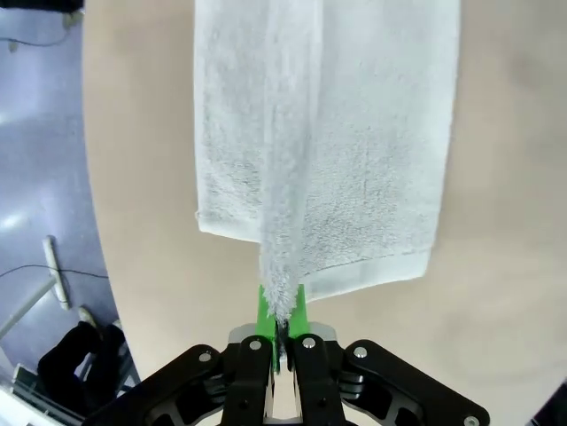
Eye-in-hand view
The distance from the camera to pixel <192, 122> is 21.4 centimeters.
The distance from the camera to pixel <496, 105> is 18.0 centimeters.
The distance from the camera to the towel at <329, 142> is 18.8 centimeters.
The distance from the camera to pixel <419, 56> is 16.6 centimeters.
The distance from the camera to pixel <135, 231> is 25.7 centimeters.
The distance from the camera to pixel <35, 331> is 186.6 centimeters.
